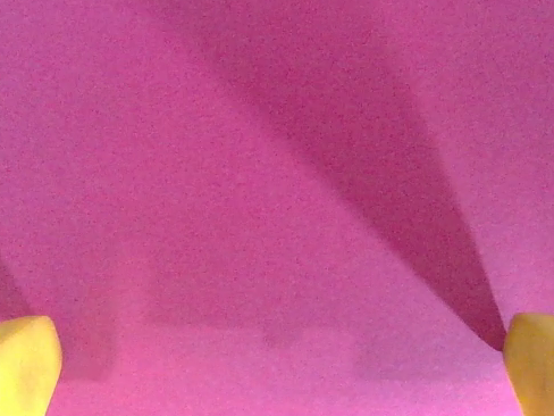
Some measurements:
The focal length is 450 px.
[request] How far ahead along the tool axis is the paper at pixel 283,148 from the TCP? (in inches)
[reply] The paper at pixel 283,148: 0.5 in.
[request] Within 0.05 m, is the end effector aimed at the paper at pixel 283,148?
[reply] Yep.
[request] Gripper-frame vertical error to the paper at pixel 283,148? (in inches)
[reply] It's 1.5 in up in the gripper's frame.
